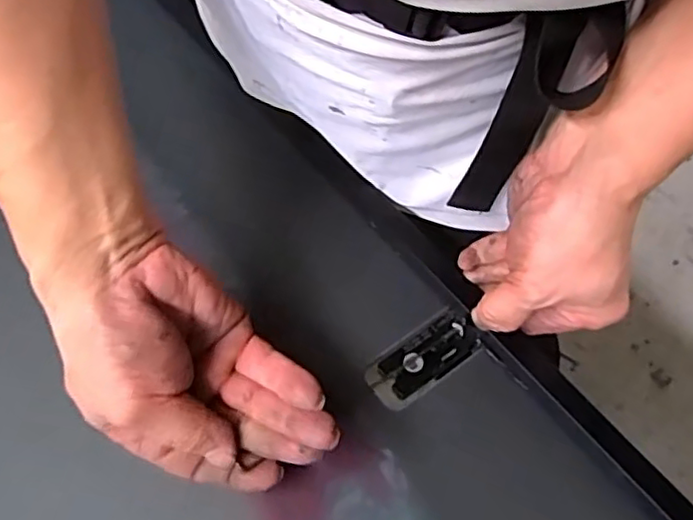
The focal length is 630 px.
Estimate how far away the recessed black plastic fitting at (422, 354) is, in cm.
39.4
